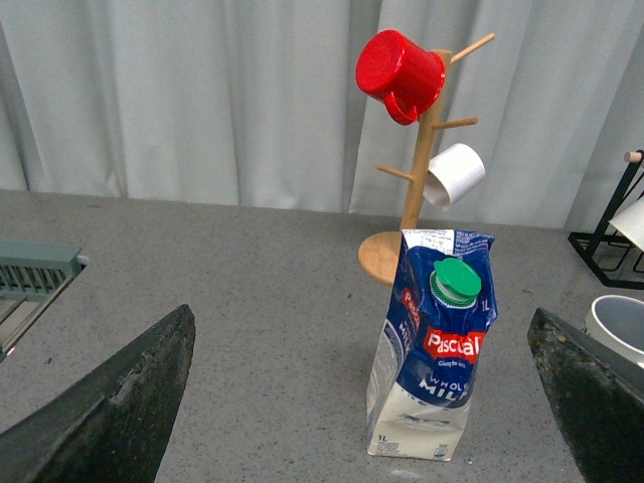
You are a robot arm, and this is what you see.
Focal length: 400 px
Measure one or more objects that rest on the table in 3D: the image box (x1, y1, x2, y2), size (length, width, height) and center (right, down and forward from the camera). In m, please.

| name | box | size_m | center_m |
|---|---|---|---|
| blue and white milk carton | [367, 229, 497, 461] | [0.080, 0.071, 0.199] | [0.081, 0.100, 0.309] |

